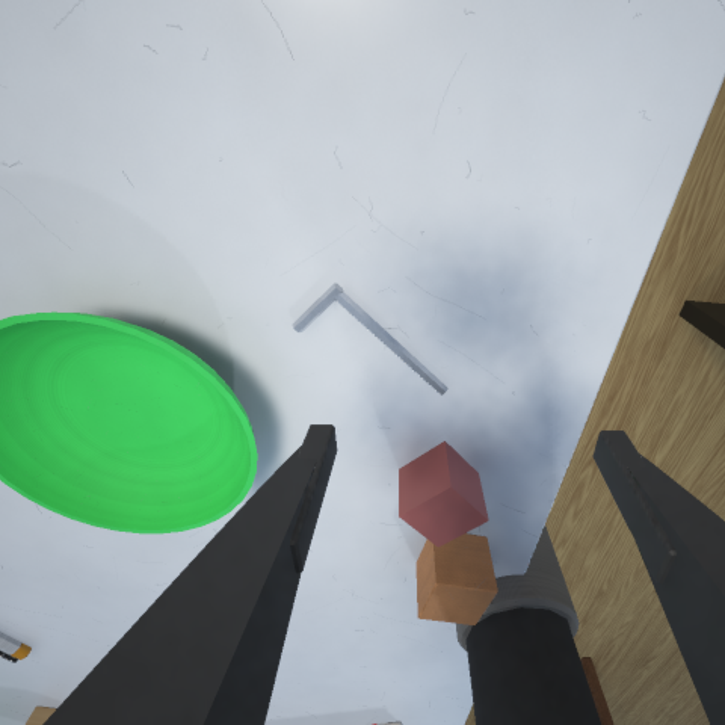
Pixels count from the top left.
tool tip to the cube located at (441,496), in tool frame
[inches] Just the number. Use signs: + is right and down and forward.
0.0, 3.7, 2.8

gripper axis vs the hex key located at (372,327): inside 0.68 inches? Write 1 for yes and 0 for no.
0

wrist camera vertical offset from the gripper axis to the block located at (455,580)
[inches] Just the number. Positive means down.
6.5

